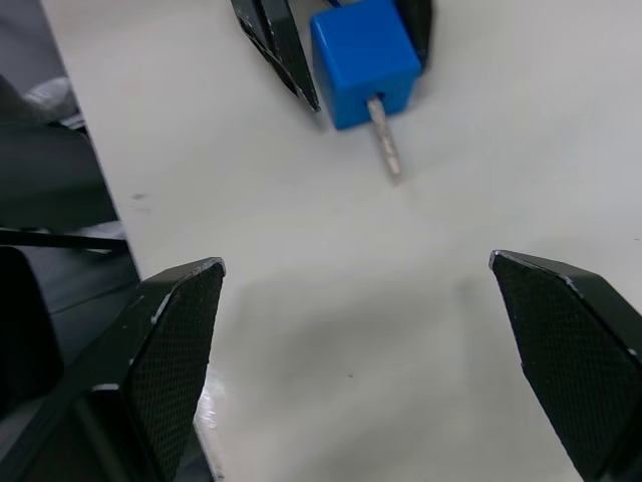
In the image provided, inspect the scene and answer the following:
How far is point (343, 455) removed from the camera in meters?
0.117

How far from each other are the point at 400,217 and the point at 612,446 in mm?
87

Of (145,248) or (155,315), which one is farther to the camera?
(145,248)

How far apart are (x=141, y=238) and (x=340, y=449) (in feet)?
0.317

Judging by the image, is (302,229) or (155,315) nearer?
(155,315)

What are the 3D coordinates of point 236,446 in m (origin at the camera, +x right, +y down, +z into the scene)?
(-0.026, 0.064, 0.120)

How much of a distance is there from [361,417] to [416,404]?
0.017m

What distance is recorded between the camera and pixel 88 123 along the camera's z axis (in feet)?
0.503

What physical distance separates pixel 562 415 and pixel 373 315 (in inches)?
2.42

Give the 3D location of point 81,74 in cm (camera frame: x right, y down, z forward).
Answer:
(-9.9, -6.7, 16.0)

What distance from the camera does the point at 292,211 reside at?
0.455 feet

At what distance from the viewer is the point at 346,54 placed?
127 millimetres

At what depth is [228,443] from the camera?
120 millimetres

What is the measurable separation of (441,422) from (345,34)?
0.123 meters

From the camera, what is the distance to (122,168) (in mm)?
147

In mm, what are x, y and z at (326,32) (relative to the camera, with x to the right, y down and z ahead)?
(2, -67, 128)

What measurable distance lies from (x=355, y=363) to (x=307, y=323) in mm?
20

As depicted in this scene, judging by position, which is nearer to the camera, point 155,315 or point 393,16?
point 155,315

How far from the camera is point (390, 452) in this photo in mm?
114

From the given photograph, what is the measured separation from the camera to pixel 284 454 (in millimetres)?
118

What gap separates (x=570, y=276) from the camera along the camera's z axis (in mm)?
73
